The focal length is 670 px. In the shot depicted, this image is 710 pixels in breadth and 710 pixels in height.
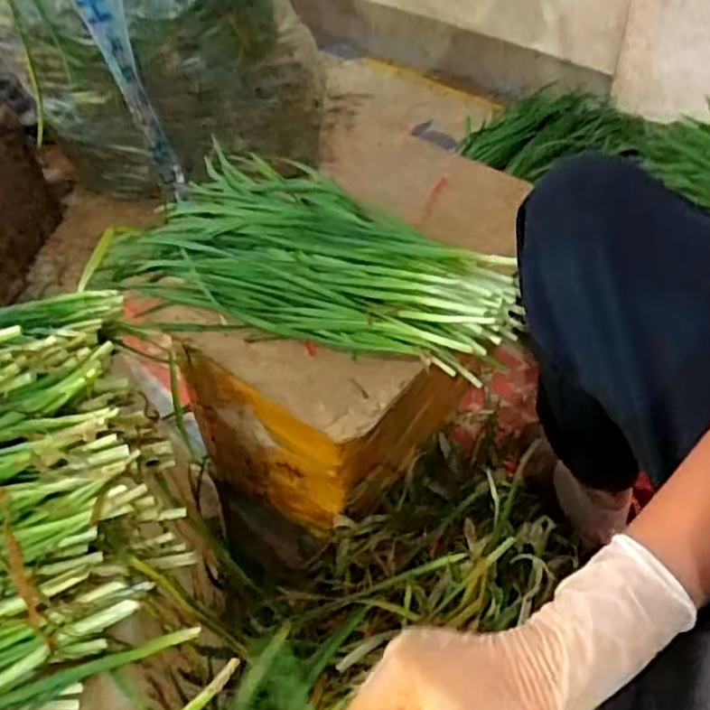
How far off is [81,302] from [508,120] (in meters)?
0.871

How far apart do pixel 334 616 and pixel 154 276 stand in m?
0.425

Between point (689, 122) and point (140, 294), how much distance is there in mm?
974

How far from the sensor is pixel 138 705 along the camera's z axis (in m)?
0.450

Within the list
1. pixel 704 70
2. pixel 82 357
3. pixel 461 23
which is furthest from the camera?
pixel 461 23

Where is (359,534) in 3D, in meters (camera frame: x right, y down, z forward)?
(0.006, 0.199, 0.746)

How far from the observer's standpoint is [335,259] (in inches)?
28.52

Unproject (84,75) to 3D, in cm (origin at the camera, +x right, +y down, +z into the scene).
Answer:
(-44.8, -46.3, 111.3)

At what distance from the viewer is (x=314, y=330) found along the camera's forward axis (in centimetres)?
70.1

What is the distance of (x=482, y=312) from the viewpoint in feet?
2.205

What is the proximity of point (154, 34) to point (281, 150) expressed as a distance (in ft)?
1.195

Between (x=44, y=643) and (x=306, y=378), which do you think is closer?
(x=44, y=643)

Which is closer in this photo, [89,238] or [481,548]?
[481,548]

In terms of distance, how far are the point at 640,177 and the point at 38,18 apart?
96.3 centimetres

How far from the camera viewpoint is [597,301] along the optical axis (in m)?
0.589

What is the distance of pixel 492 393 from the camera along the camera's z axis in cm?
102.3

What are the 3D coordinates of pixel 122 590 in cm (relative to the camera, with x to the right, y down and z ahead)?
(-15.6, 15.8, 45.0)

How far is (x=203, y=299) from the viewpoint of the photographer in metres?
0.737

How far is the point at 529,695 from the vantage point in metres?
0.320

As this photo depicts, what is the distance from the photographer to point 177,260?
2.516 feet

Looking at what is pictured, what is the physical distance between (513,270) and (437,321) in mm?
103

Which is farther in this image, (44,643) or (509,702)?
(44,643)

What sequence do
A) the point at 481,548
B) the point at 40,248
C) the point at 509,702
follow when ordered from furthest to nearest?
the point at 40,248 → the point at 481,548 → the point at 509,702
